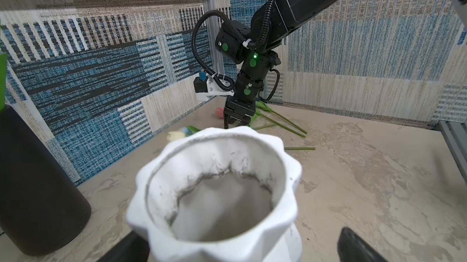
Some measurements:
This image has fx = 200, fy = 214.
Operator: If the gripper always grabs whichever remaining object is closest to the camera, would it grab the black vase at pixel (24, 188) earlier than the white vase at pixel (212, 209)?
Robot: no
Operator: Would a stick that only spans the distance from the camera to the black vase at pixel (24, 188) be long enough to touch the white vase at pixel (212, 209) from the camera?
Robot: yes
Operator: If this photo were rotated a full 360 degrees, would the black vase at pixel (24, 188) end up to the right or left of the white vase at pixel (212, 209)?
Robot: left
Operator: If the white vase at pixel (212, 209) tows the black vase at pixel (24, 188) behind it, which way is the pair heading in the image, right or left?
Robot: right
